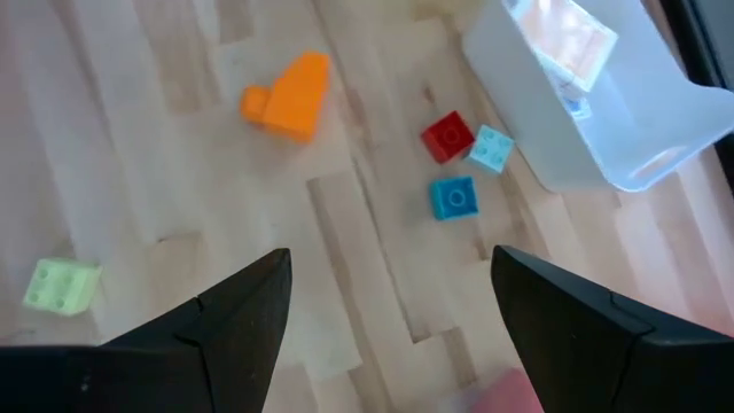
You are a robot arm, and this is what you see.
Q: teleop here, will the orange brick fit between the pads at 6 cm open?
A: yes
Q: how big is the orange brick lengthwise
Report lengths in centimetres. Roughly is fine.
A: Around 7 cm, longest side.
